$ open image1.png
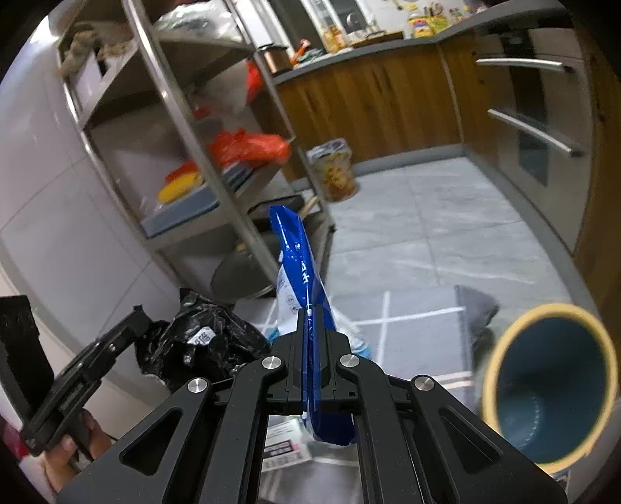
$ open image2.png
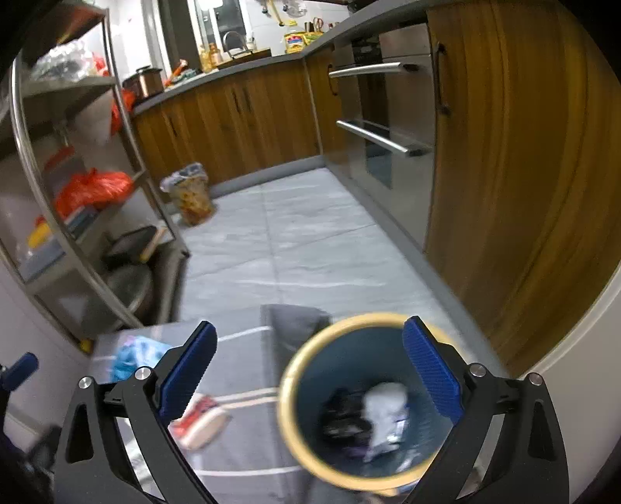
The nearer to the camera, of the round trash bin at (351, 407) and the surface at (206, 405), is the surface at (206, 405).
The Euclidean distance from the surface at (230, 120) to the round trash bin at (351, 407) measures 145 cm.
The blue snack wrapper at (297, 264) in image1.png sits 15 cm from the camera.
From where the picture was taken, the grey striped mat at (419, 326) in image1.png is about 35 cm away.
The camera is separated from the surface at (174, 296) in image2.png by 84 cm.
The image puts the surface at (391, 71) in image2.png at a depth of 39 cm.
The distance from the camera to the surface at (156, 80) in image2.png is 98 cm.
